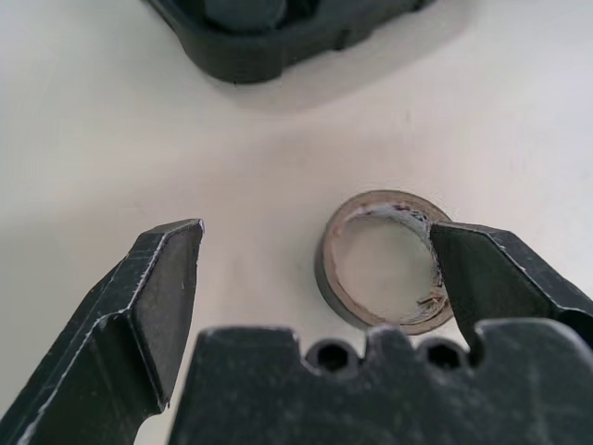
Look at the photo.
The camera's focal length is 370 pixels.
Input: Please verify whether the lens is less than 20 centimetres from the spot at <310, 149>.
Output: yep
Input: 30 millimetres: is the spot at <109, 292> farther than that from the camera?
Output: yep
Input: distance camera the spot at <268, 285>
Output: 12.4 centimetres
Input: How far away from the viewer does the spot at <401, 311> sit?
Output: 12.4 centimetres
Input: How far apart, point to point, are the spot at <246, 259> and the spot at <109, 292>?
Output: 6.6 centimetres
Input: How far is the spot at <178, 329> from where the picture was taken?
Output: 7.7 centimetres
